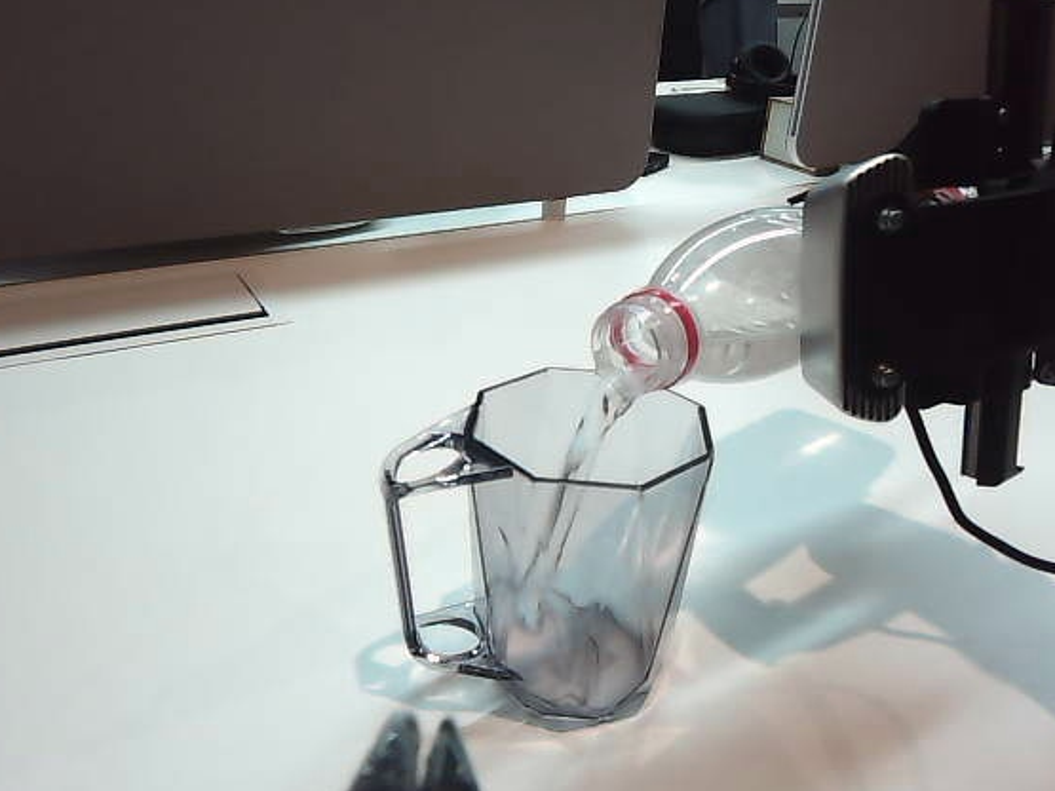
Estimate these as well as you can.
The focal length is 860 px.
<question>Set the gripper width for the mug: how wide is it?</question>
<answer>10.0 centimetres.</answer>
